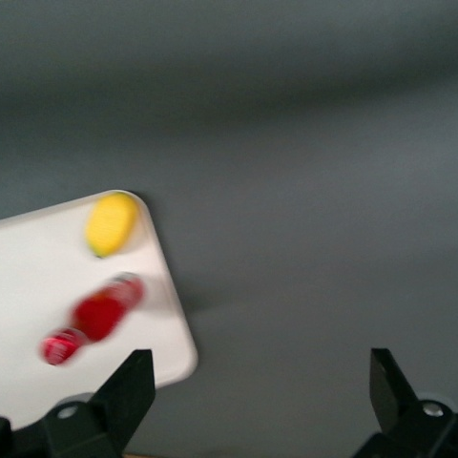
How far ahead, along the approach direction, is the bottle from the gripper fingers? (Unit: m)
Answer: 0.202 m
How far is the bottle laterally from where the fingertips are? (Unit: m)
Answer: left: 0.174 m
